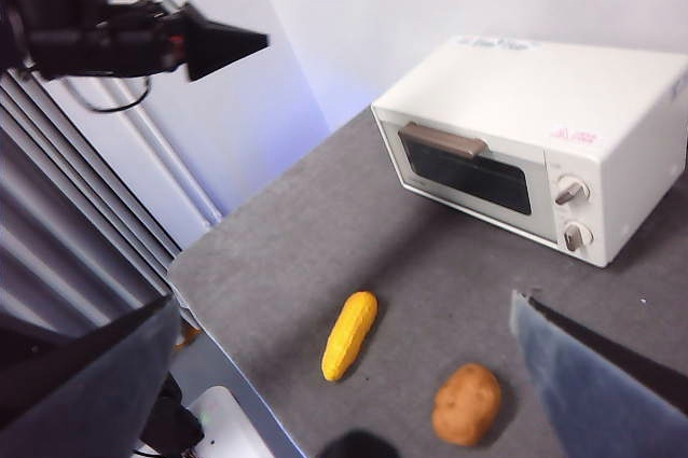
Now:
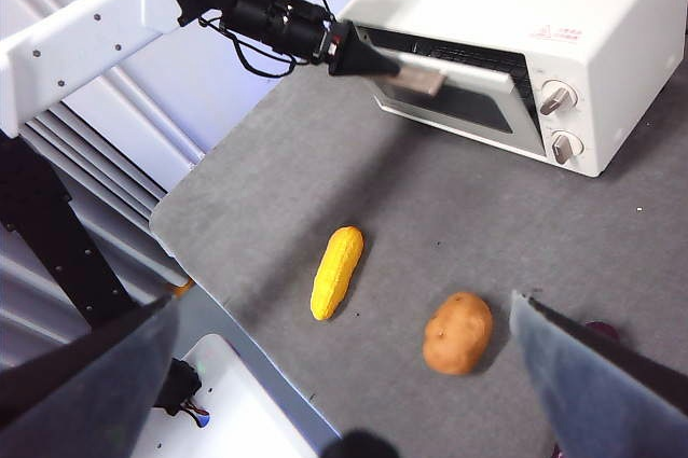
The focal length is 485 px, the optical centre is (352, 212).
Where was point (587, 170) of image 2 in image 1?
[595, 260]
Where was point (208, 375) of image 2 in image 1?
[211, 427]
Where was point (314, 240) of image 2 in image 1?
[329, 302]
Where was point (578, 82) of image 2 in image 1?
[591, 178]
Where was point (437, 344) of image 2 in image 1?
[446, 412]
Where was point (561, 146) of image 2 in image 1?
[572, 234]
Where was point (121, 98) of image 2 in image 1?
[152, 154]
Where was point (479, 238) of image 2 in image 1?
[490, 315]
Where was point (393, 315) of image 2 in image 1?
[402, 382]
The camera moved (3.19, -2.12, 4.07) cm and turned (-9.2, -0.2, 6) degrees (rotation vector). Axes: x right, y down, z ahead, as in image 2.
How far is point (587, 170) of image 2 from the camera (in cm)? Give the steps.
Match in image 1: (595, 260)
Lens distortion: small
Corrected for the turn = (595, 260) rotated by (9.2, 0.2, -6) degrees = (597, 156)
Shift in y = 156 - 170 = -14 px
Pixels from centre = 156 - 212 = -56 px
Depth = (focal length * move down - pixels from centre * move ahead) / shift = (485 * (-2.12) - (-56) * 4.07) / (-14) = (-1028.2 - (-227.92)) / (-14) = -800.28 / (-14) = 57.2 cm
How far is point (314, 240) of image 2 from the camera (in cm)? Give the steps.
Match in image 1: (329, 302)
Lens distortion: small
Corrected for the turn = (329, 302) rotated by (9.2, 0.2, -6) degrees = (336, 225)
Shift in x = 336 - 314 = 22 px
Pixels from centre = 336 - 352 = -16 px
Depth = (focal length * move right - pixels from centre * move ahead) / shift = (485 * 3.19 - (-16) * 4.07) / 22 = (1547.15 - (-65.12)) / 22 = 1612.27 / 22 = 73.3 cm
